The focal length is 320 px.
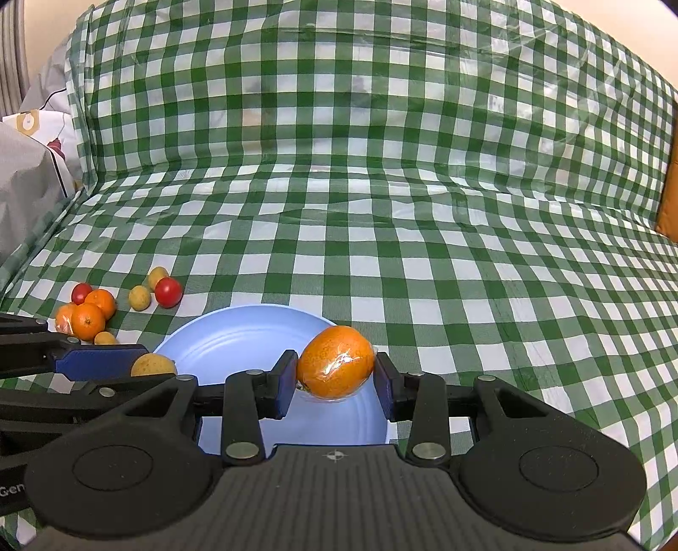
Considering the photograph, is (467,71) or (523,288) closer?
(523,288)

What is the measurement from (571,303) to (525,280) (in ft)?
0.237

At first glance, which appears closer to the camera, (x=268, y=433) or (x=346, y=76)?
(x=268, y=433)

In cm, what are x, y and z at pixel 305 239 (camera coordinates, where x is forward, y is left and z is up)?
(38.0, 3.7, 5.4)

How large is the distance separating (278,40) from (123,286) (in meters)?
0.433

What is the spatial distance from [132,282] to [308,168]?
1.066ft

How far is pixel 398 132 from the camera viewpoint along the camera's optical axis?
0.494m

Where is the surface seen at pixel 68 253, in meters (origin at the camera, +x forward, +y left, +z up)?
(0.341, 0.393, 0.045)

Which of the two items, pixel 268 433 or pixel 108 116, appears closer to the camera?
pixel 268 433

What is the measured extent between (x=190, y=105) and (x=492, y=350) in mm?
582

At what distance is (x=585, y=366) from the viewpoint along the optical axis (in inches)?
10.12

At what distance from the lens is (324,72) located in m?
0.436

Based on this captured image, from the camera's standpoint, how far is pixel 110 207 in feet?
1.405

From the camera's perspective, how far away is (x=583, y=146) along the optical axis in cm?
45.6

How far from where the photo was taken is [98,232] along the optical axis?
1.235ft

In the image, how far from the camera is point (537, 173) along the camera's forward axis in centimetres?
50.3

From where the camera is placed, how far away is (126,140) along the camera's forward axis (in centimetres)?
46.3
